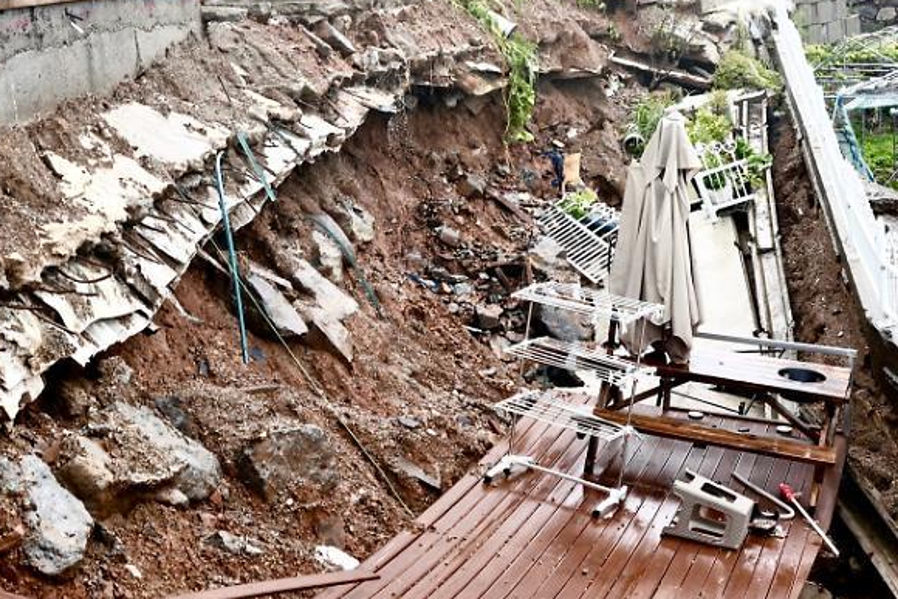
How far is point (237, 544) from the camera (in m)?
6.55
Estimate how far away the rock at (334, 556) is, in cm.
715.4
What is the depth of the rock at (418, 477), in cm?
836.7
